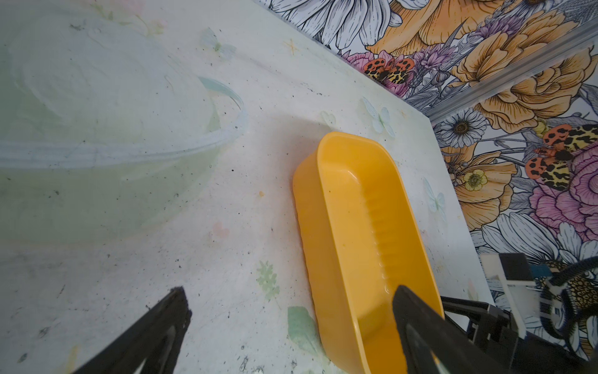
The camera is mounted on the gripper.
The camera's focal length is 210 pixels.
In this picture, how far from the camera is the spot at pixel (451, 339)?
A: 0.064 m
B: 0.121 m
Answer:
A
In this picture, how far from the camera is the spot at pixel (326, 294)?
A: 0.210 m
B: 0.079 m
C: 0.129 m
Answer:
A
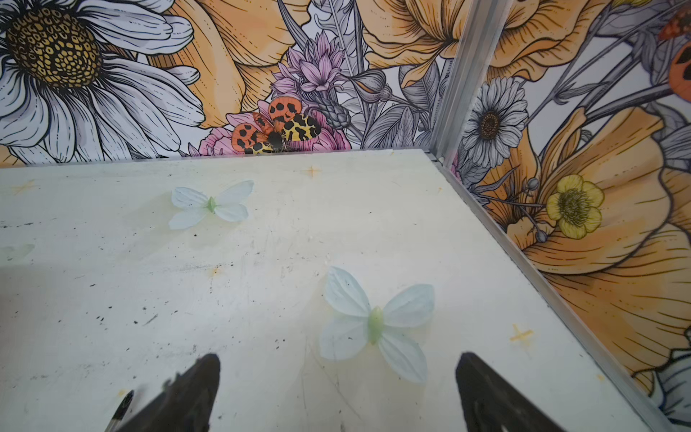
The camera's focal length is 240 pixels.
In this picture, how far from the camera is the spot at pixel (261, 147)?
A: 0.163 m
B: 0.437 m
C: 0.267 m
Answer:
B
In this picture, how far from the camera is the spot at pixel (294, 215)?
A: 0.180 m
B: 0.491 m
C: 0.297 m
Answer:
C
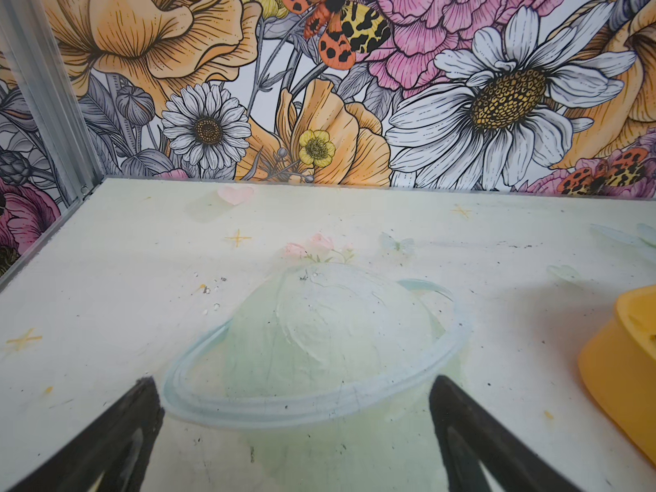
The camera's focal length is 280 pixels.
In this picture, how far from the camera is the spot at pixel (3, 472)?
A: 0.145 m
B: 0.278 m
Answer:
A
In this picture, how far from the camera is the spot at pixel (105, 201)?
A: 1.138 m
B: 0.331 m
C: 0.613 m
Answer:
B
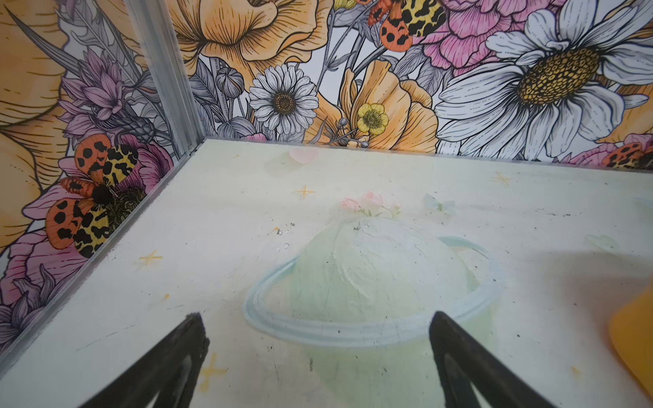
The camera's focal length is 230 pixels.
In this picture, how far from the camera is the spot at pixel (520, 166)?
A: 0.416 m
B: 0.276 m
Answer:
A
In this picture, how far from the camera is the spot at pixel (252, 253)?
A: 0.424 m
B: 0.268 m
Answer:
B
